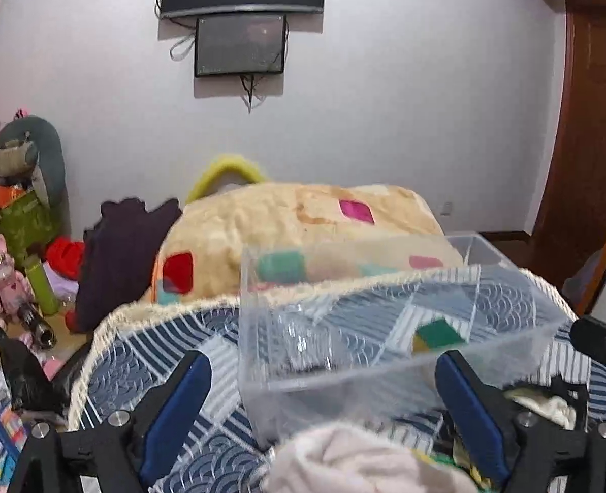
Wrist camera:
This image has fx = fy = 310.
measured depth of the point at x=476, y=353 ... 17.0 centimetres
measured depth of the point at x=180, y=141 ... 134.2 centimetres
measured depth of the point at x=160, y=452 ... 6.1 centimetres
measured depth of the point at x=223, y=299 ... 34.6 centimetres
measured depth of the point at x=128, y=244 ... 62.9 centimetres
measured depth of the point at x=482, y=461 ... 5.6 centimetres
